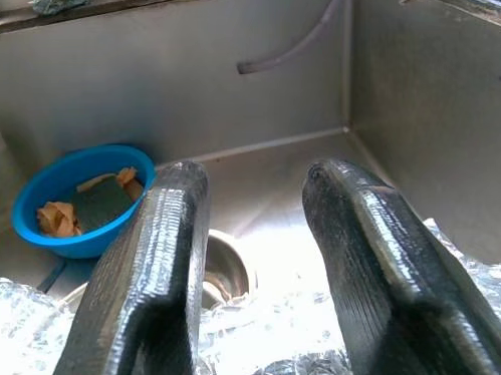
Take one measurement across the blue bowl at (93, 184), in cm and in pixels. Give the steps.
Actual size ≈ 15.4 cm
Endpoints: (40, 246), (127, 146)
Apparent size = √((127 − 40)² + (246 − 146)²) = 133 px
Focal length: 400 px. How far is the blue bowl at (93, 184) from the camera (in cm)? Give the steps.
Depth = focal length × actual size ÷ apparent size = 400 × 15.4 ÷ 133 = 46.3 cm
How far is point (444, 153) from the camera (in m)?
0.35
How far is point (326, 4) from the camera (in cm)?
46.1
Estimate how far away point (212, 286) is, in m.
0.38
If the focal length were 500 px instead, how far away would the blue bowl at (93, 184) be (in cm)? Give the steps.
Depth = focal length × actual size ÷ apparent size = 500 × 15.4 ÷ 133 = 57.9 cm
